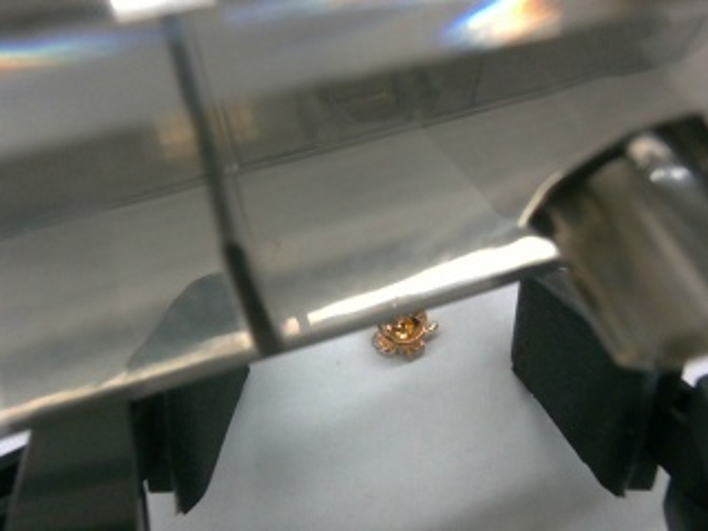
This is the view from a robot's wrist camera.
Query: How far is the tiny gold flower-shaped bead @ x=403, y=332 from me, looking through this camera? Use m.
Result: Maybe 0.107 meters.
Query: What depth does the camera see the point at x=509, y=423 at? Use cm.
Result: Approximately 10.1 centimeters.
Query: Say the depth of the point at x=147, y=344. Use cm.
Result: Roughly 9.3 centimeters from the viewpoint.
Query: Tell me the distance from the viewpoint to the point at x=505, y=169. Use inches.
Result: Estimated at 5.0 inches.
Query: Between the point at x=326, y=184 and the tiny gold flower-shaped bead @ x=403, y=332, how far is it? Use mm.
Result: The distance is about 44 millimeters.
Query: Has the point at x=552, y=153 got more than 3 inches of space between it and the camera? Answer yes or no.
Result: yes
